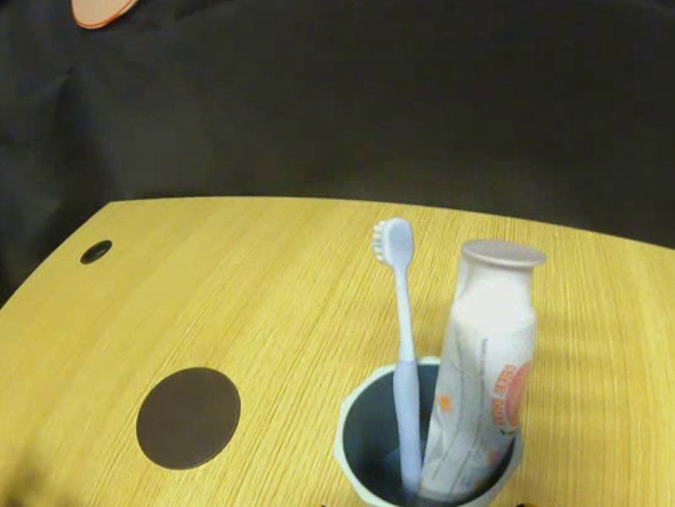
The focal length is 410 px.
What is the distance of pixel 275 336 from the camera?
0.284 m

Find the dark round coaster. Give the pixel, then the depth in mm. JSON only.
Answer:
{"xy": [189, 418], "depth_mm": 233}

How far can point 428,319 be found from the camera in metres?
0.274

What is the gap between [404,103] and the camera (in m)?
0.341

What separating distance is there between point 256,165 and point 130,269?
0.194 m

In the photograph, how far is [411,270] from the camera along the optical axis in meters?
0.324

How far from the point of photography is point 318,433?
21.0cm

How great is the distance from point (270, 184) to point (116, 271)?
212 millimetres

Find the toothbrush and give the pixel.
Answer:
(402, 350)

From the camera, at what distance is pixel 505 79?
28.4 cm

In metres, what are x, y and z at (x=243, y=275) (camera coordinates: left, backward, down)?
(0.085, -0.354, 0.019)

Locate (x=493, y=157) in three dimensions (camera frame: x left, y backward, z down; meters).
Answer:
(-0.138, -0.344, -0.107)

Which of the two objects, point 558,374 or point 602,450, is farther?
point 558,374

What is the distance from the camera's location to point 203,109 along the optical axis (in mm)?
427

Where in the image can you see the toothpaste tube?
(479,375)

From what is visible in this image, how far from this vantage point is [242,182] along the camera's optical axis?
490 mm

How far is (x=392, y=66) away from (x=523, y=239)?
0.216m

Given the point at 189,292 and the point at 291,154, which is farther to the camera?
the point at 291,154

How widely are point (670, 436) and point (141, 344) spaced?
40.2cm

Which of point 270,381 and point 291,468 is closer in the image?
point 291,468
